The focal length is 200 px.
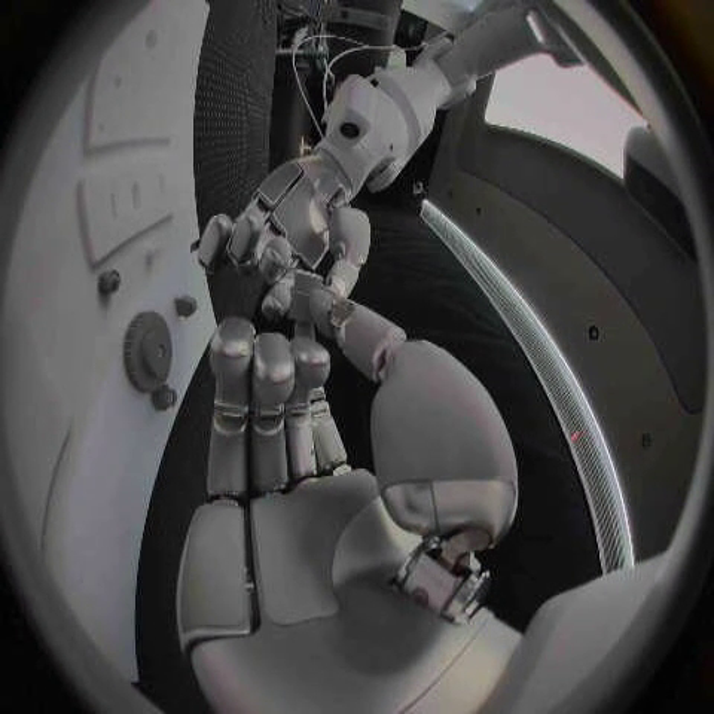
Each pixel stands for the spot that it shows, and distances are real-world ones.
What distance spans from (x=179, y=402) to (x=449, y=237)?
2.38m

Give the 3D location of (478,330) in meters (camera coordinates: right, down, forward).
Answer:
(0.878, -0.141, 1.218)

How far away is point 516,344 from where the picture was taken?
1236mm

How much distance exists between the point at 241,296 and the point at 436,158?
9.056ft

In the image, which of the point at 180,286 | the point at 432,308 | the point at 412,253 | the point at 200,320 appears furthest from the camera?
the point at 412,253

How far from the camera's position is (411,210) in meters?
2.37

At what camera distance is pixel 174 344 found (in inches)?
6.99

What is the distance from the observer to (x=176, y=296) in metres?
0.17

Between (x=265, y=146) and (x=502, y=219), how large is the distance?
184.5cm

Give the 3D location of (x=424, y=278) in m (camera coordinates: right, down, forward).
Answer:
(0.563, -0.476, 1.431)

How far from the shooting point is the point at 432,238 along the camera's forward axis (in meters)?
1.95

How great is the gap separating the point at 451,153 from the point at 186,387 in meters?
2.78

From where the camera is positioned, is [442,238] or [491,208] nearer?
[491,208]

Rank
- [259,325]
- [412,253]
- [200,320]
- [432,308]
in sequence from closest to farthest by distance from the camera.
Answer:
1. [200,320]
2. [259,325]
3. [432,308]
4. [412,253]

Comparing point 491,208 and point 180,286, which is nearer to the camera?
point 180,286

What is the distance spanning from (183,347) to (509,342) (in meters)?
1.73

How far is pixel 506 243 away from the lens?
4.213 feet

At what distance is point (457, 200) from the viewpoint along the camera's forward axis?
1.74 m

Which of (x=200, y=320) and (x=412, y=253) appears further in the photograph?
(x=412, y=253)

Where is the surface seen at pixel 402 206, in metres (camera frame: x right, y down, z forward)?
(0.688, -1.621, 2.358)

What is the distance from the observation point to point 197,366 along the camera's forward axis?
0.24 metres

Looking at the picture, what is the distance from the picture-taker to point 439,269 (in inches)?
61.59

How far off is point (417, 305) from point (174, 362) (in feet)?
4.09
